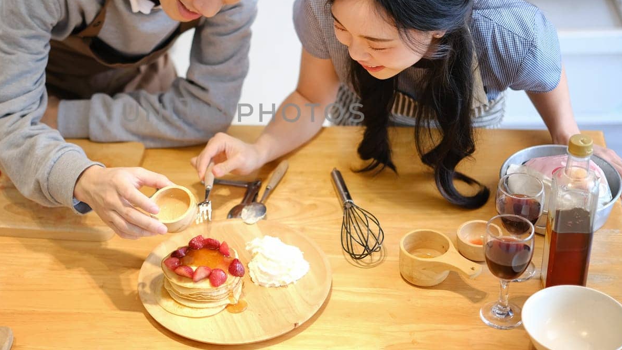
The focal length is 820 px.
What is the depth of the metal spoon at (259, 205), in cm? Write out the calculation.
Edges: (288, 162), (236, 218)
Real size across the line of sight ~ 13.1 cm
Size in the image = sqrt((288 - 236)**2 + (218 - 162)**2) = 76 px
Depth = focal length * real size / size in the image = 820 * 13.1 / 76 = 141.3 cm
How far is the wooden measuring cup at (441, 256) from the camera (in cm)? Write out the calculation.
Edges: (399, 266), (481, 266)
Real size across the line of sight ~ 12.4 cm
Size in the image = 481 - 399 = 82 px
Depth = focal length * real size / size in the image = 820 * 12.4 / 82 = 124.0 cm
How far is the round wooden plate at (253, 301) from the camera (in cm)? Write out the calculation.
Edges: (136, 284), (331, 284)
Real size across the line of sight ~ 29.2 cm
Size in the image = 331 - 136 = 195 px
Depth = focal length * real size / size in the image = 820 * 29.2 / 195 = 122.8 cm
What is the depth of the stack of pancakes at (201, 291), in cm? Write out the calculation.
Edges: (161, 268), (241, 291)
Real size across the line of sight ~ 12.3 cm
Size in the image = sqrt((241 - 161)**2 + (291 - 268)**2) = 83 px
Depth = focal length * real size / size in the image = 820 * 12.3 / 83 = 121.5 cm
